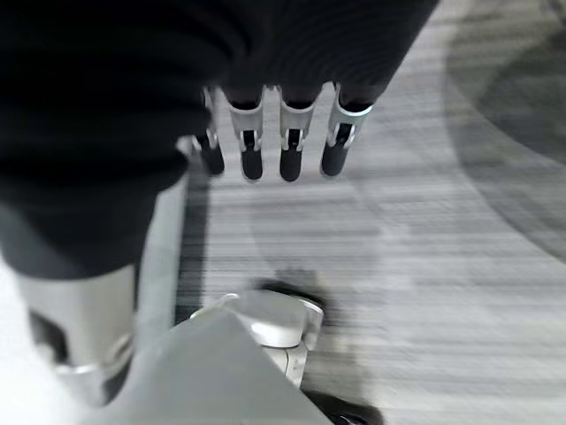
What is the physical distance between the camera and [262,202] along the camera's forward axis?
2.116 feet

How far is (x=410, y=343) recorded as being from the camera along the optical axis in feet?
1.711

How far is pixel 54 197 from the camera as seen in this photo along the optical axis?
0.189 ft

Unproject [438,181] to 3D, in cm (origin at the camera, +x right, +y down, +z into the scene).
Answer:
(34.1, -9.1, 56.7)

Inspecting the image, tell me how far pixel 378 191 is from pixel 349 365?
1.151 ft

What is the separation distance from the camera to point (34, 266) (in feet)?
0.211

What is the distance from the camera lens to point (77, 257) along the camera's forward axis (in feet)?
0.216

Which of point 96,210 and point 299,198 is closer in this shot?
point 96,210

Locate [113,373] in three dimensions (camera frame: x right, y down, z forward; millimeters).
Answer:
(-49, 46, 87)

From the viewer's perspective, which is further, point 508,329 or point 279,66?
point 508,329

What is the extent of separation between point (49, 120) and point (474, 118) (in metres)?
0.723

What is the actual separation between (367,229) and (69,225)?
0.574 m

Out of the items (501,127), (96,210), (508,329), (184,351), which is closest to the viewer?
(96,210)

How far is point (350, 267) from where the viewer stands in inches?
22.53

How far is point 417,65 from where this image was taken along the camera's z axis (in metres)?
0.621

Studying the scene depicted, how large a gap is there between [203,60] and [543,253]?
2.238 ft

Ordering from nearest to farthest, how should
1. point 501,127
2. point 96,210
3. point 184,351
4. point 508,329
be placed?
point 96,210 < point 184,351 < point 508,329 < point 501,127

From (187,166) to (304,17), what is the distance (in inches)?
1.75

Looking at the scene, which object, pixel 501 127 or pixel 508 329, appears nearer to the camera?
pixel 508 329

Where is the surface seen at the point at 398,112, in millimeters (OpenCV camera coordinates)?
(281, -249, 612)

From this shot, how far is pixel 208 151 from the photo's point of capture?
18.1 centimetres

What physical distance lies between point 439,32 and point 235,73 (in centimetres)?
77.8

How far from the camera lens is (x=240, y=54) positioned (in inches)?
2.76
